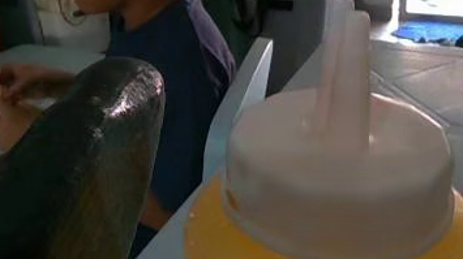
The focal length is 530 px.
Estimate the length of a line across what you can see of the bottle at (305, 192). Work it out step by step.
Real size: about 4.0 cm
Edges: (202, 192), (455, 192)
Size in pixels = 455 - 202 = 253 px
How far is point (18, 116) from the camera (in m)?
0.69
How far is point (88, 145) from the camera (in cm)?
7.0
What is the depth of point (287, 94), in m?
0.09
